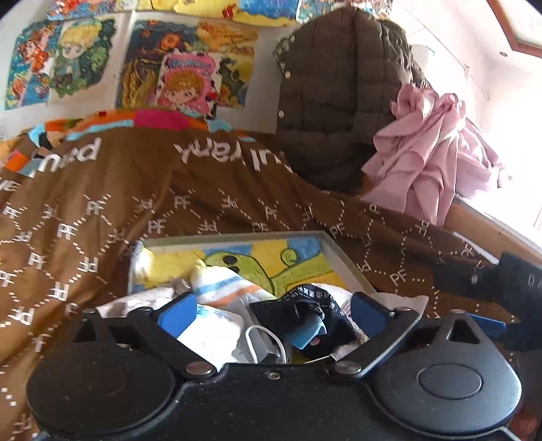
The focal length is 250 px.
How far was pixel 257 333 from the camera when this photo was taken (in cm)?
26.6

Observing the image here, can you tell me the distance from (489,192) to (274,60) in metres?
0.95

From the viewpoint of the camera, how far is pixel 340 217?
52.1cm

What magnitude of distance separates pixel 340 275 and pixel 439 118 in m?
0.47

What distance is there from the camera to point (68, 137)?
1.473 ft

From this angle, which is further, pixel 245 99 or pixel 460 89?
pixel 460 89

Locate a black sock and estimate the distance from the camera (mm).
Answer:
[305,319], 272 mm

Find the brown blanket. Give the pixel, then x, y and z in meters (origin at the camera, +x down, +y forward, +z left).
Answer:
[102,210], at (-0.042, 0.381, 0.312)

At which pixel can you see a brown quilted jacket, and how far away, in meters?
(339, 102), 0.662 meters

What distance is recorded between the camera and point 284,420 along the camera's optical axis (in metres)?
0.04

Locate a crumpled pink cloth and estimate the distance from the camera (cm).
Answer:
(430,163), 45.9 cm

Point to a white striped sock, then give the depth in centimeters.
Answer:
(220, 288), 32.2 centimeters

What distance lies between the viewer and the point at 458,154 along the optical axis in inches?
17.62

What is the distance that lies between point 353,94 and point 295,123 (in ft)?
0.68

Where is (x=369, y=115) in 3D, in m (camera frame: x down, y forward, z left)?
(-0.321, 0.595, -0.257)

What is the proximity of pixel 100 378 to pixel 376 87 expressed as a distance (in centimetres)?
76.2

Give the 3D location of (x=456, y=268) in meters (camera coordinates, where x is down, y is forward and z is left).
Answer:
(0.061, 0.363, -0.323)

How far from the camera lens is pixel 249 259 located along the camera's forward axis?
44.6 centimetres

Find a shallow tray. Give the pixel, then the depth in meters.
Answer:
[237, 236], 0.455 meters

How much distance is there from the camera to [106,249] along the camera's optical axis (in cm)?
36.0

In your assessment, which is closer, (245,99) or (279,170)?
(279,170)

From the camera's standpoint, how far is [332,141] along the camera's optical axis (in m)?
0.68

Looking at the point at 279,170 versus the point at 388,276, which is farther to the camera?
the point at 279,170
